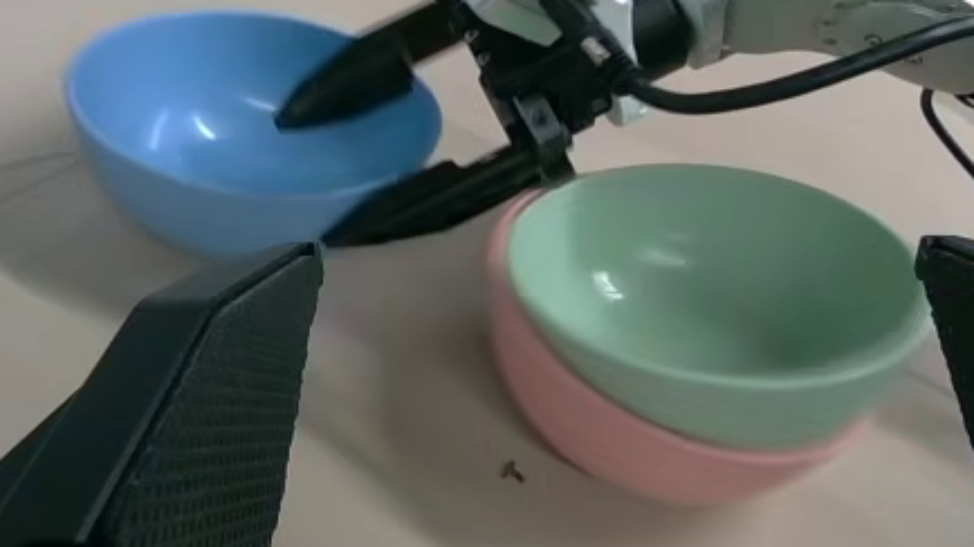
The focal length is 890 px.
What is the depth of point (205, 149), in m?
0.357
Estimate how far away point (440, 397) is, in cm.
29.3
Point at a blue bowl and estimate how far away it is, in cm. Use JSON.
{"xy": [173, 97], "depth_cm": 35.7}
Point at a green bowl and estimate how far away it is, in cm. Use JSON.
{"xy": [737, 306], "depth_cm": 33.1}
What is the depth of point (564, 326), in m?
0.237
